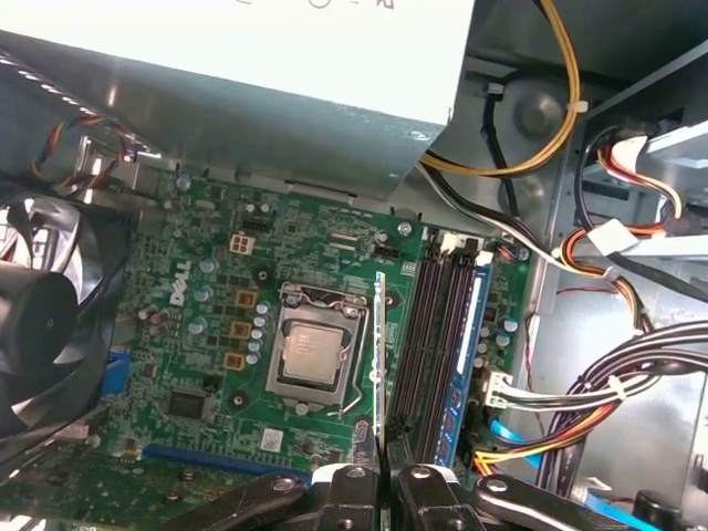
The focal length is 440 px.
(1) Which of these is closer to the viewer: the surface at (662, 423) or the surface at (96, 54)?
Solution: the surface at (96, 54)
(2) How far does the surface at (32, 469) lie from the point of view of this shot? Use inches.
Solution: roughly 8.3 inches
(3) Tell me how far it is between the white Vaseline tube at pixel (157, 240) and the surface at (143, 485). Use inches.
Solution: This photo doesn't show any white Vaseline tube.
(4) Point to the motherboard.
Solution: (211, 332)
